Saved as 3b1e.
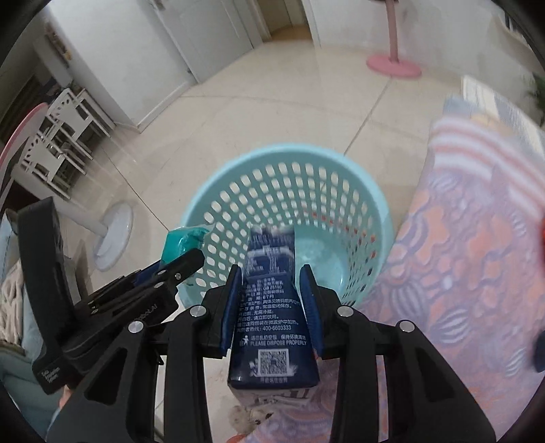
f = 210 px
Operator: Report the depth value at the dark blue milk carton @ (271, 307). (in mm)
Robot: 94 millimeters
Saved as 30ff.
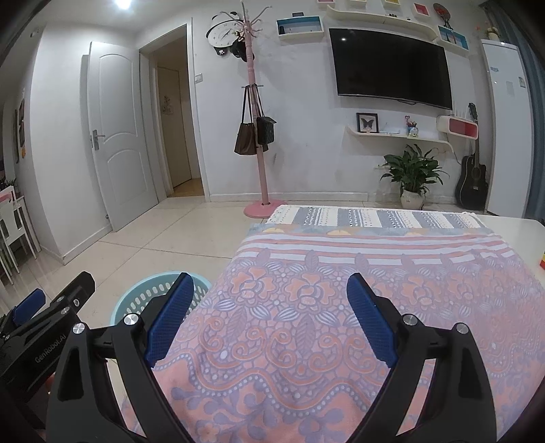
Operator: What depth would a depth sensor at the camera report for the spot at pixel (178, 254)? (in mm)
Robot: 1214 millimeters
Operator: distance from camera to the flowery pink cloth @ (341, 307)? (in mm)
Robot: 280 millimeters
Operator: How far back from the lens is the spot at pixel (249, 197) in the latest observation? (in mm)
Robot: 1965 millimeters
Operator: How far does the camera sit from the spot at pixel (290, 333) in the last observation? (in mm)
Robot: 249 millimeters
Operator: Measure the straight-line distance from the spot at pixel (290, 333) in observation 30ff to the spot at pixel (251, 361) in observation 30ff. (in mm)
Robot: 64 millimeters
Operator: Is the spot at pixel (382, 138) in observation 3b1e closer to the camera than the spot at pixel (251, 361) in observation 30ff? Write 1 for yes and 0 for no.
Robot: 0
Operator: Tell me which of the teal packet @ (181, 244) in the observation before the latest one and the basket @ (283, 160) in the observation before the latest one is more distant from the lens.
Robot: the basket
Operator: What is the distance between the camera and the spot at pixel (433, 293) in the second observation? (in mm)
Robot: 260 millimeters
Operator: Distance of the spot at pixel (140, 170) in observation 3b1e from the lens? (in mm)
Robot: 1048 millimeters
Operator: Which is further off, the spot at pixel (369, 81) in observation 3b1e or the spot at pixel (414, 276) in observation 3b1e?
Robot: the spot at pixel (369, 81) in observation 3b1e
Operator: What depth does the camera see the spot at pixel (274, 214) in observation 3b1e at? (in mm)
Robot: 396 millimeters
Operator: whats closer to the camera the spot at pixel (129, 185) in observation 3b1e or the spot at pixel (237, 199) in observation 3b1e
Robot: the spot at pixel (237, 199) in observation 3b1e
